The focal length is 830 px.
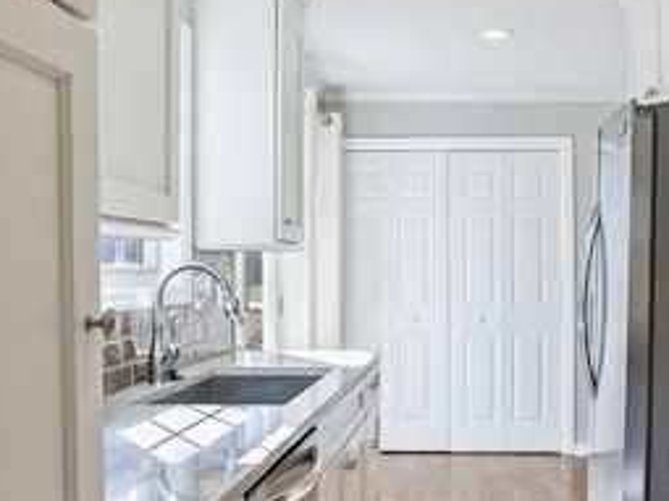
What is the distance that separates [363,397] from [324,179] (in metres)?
2.69

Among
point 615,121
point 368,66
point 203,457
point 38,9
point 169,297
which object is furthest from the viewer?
point 368,66

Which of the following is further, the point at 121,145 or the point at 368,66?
the point at 368,66

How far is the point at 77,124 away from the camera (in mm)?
970

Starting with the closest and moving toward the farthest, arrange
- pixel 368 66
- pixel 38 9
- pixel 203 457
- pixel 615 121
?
pixel 38 9 < pixel 203 457 < pixel 615 121 < pixel 368 66

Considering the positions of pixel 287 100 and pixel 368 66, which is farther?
pixel 368 66

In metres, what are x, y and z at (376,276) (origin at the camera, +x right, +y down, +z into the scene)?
(0.30, 0.18, 5.51)

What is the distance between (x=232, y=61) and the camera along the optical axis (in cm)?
310

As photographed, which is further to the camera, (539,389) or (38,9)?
(539,389)

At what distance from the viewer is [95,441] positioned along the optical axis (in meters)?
1.01

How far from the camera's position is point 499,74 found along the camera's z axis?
16.2 ft

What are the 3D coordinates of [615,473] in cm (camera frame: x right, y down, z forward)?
(89, 71, 252)

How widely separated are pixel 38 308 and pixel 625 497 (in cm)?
205

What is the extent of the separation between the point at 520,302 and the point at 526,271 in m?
0.21

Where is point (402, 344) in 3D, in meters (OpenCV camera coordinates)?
(0.47, 0.62, 5.47)

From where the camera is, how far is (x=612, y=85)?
5056 millimetres

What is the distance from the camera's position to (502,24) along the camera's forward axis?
3.91m

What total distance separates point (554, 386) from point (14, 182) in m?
4.87

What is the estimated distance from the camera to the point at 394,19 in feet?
12.8

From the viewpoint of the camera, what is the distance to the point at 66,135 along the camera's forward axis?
37.3 inches

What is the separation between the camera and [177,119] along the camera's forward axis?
2.04m

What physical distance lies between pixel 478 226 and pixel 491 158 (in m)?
0.45

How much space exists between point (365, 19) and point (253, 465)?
9.12 feet
